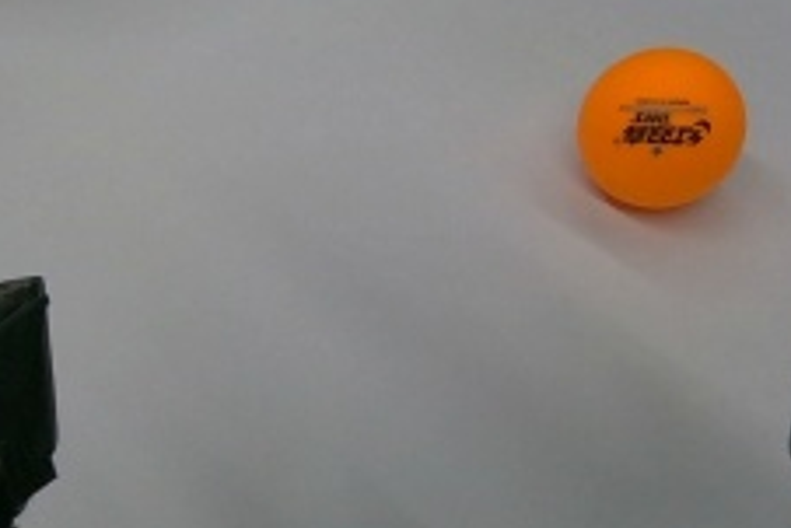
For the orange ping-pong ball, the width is 3.7 centimetres.
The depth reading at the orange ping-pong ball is 17.6 centimetres.
